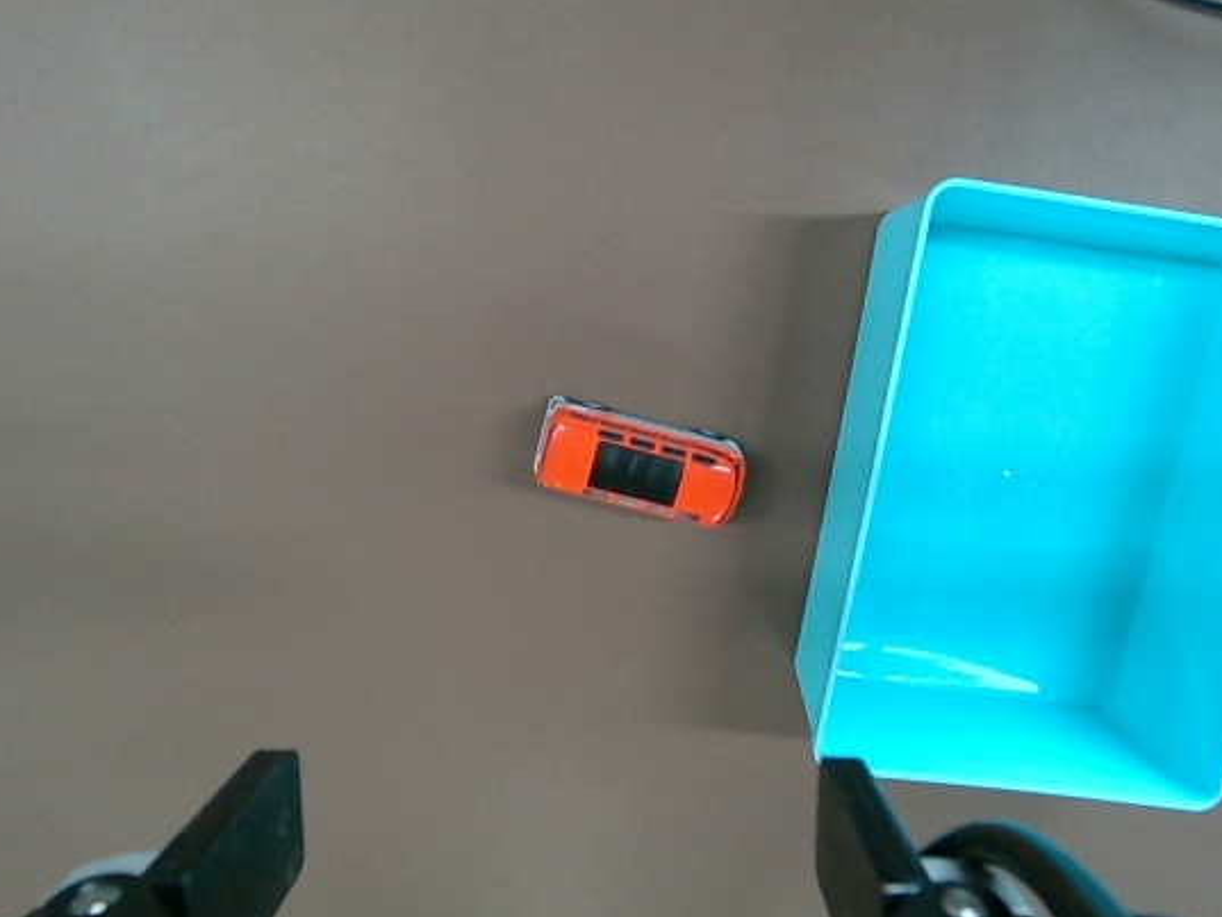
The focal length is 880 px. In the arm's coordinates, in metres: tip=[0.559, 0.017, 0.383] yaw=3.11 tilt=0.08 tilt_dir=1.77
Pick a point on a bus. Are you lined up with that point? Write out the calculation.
Bus: pixel (638, 465)
Going straight down, the gripper lands at: (588, 448)
Offset right in the picture ~ 0.027 m
Offset up in the picture ~ -0.010 m
Picture right, in the arm's axes = (cos(yaw), sin(yaw)) = (cos(3.11), sin(3.11)) = (-1.000, 0.032)
Picture up, in the arm's axes = (-sin(yaw), cos(yaw)) = (-0.032, -1.000)
Move = offset right * picture right + offset up * picture up = 0.027 * (-1.000, 0.032) + (-0.010) * (-0.032, -1.000) = (-0.027, 0.011) m
New position = tip + move = (0.559, 0.017) + (-0.027, 0.011) = (0.532, 0.028) m
Distance to move = sqrt((-0.027)**2 + 0.011**2) = 0.029 m
Lined up (within 0.02 m)? 0.029 >= 0.02, so no
